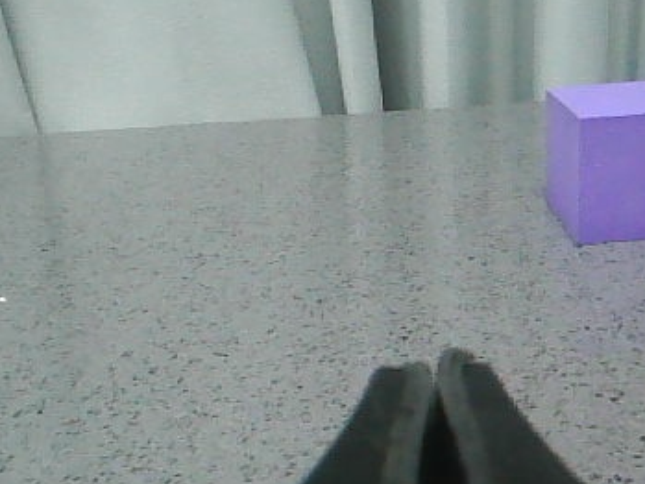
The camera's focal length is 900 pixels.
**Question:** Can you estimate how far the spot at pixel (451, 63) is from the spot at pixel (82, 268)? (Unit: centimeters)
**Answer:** 33.0cm.

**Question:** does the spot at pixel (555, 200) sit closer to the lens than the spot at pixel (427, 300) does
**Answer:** No.

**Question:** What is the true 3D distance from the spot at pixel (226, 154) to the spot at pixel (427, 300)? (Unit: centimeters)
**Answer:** 25.4cm.

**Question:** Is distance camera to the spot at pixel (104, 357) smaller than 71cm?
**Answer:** Yes.

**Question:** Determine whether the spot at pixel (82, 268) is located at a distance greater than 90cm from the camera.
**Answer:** No.

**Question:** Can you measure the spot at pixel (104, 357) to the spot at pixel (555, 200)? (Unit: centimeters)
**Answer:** 22.2cm.

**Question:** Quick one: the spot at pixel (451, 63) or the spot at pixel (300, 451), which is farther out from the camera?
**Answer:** The spot at pixel (451, 63).

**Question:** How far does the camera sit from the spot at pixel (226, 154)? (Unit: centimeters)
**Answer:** 58.3cm.

